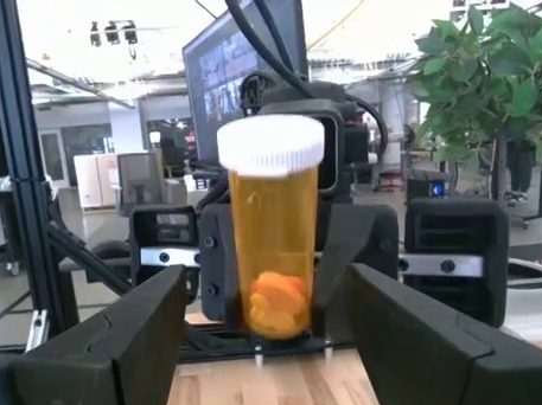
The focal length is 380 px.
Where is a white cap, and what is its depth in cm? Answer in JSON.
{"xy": [269, 143], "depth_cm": 9.2}
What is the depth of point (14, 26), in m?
0.498
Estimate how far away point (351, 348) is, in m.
0.600
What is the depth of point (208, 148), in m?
1.245
